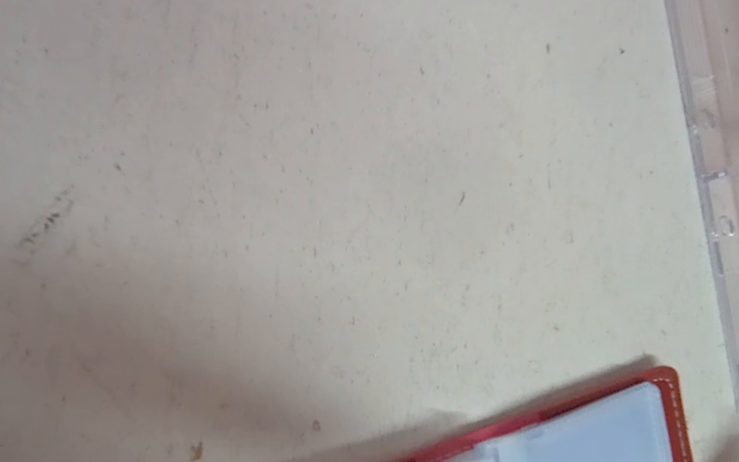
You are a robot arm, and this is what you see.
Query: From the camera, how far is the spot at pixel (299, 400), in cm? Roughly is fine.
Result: 12 centimeters.
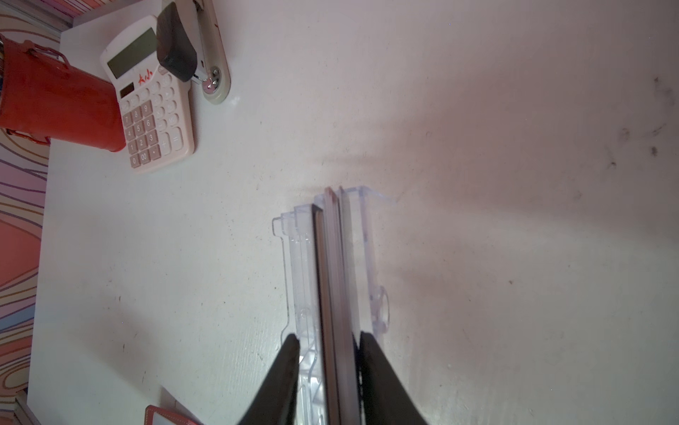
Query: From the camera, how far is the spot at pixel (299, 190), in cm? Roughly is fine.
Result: 22 centimeters.
